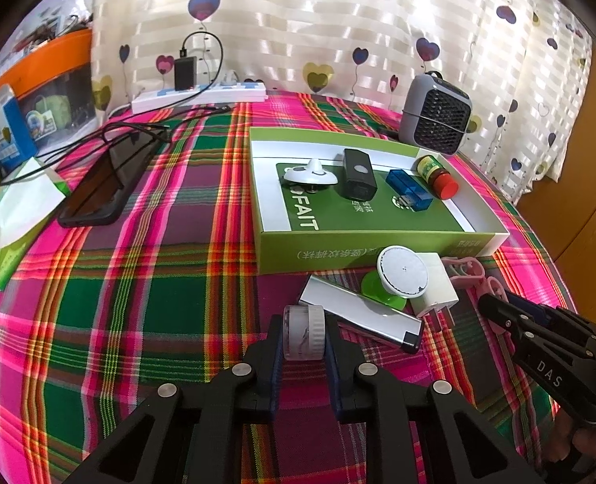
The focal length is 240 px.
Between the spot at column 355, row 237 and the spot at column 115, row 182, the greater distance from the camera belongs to the spot at column 115, row 182.
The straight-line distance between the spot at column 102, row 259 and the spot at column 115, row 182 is 8.5 cm.
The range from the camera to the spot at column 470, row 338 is 13.4 cm.
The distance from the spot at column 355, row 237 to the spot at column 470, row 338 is 11.7 cm.
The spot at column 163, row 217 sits 16.5 cm from the camera.
